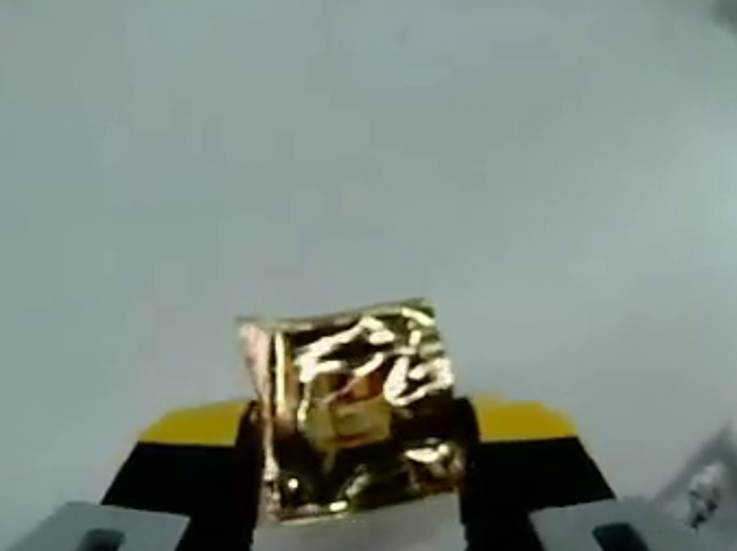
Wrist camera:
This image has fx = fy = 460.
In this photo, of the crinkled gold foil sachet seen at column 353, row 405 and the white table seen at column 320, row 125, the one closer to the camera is the crinkled gold foil sachet.
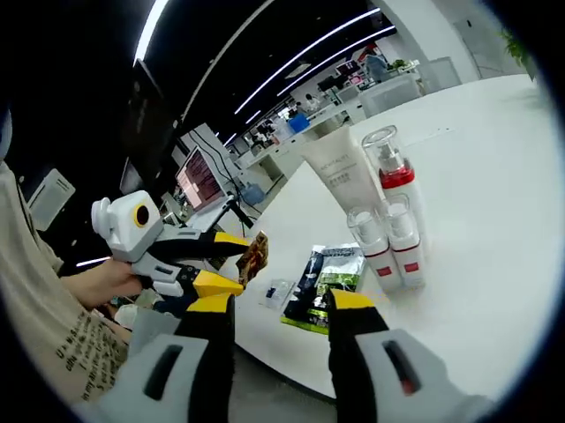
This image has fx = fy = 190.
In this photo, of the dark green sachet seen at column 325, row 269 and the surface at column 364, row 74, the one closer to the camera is the dark green sachet seen at column 325, row 269.
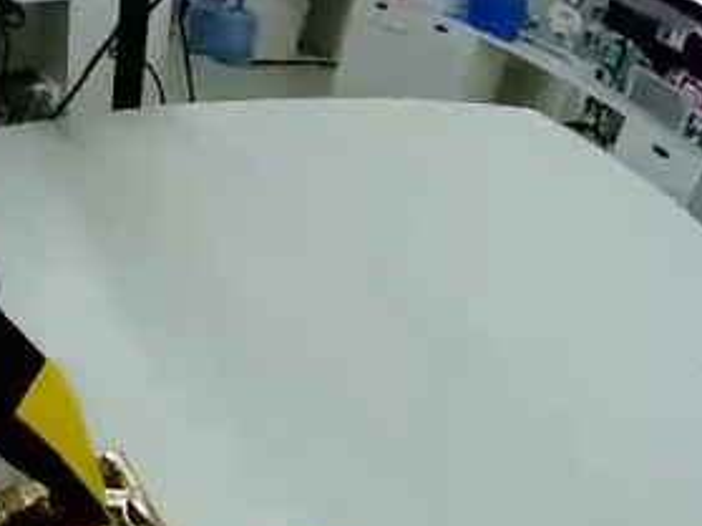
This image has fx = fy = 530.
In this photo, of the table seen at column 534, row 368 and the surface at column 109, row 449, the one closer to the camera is the surface at column 109, row 449.
